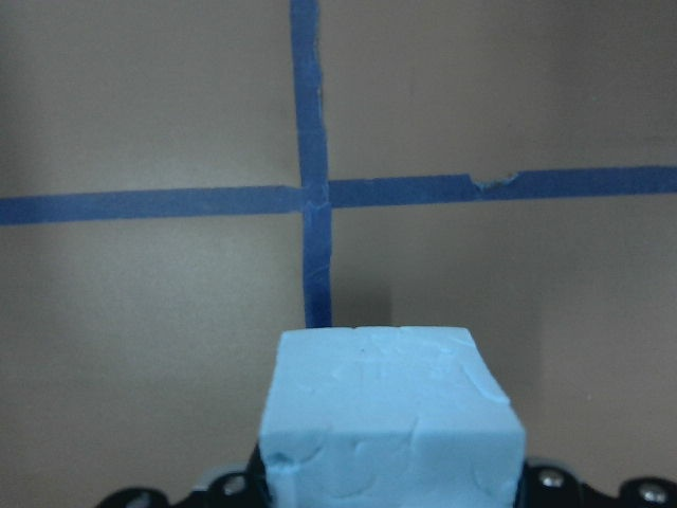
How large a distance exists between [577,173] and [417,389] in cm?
10.1

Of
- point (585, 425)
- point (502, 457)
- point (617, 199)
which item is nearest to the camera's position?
point (502, 457)

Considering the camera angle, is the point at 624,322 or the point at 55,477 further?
the point at 55,477

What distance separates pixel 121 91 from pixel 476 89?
4.70 inches

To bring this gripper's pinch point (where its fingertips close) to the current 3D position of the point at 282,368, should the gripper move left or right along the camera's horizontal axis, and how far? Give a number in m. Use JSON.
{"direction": "left", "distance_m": 0.027}

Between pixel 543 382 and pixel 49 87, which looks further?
pixel 543 382

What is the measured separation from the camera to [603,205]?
172mm

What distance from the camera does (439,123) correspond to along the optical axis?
0.546 feet

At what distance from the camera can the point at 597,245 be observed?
0.576 ft

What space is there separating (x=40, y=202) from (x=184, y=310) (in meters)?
0.06

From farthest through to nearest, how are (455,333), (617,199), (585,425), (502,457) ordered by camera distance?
(585,425) → (617,199) → (455,333) → (502,457)

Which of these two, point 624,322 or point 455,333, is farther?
point 624,322

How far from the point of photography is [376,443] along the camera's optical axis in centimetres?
10.7

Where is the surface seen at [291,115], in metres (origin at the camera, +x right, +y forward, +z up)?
(-0.017, 0.167, 0.047)

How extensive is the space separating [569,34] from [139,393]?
0.660 ft

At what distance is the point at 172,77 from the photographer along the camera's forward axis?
16.5 cm

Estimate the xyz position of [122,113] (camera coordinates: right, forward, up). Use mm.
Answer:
(-74, 167, 48)

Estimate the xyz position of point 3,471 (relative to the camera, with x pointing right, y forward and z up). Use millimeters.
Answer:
(-140, 202, -90)

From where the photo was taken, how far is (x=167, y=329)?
18.6 centimetres

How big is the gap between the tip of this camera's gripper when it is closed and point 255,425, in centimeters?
5.8

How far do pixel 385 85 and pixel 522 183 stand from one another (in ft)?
0.19

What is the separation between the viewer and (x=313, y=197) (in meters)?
0.17

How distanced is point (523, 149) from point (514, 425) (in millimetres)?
98

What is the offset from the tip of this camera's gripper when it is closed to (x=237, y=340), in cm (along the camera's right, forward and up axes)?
(-5.1, 2.6, 2.5)

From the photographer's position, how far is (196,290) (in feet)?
0.60

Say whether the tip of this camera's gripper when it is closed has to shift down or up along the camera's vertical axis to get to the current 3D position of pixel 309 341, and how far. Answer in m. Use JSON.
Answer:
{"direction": "up", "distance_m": 0.032}

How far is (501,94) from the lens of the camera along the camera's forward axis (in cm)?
16.4
